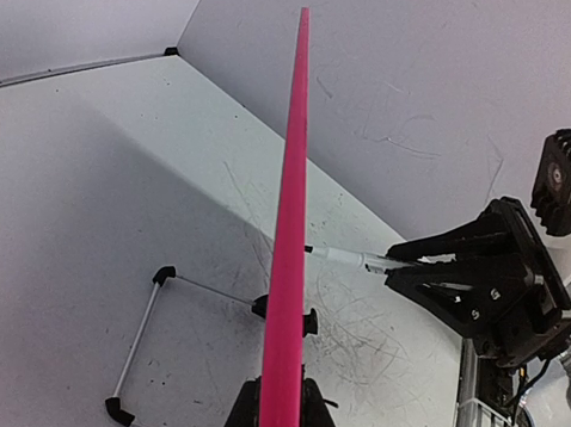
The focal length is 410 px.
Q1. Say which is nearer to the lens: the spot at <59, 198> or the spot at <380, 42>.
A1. The spot at <59, 198>

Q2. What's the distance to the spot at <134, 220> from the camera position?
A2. About 408 mm

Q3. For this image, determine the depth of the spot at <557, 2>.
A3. About 475 mm

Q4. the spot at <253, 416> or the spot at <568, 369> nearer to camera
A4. The spot at <253, 416>

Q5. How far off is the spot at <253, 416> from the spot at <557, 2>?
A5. About 691 mm

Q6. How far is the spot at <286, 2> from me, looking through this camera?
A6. About 645 mm

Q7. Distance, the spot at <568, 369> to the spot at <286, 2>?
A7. About 933 mm

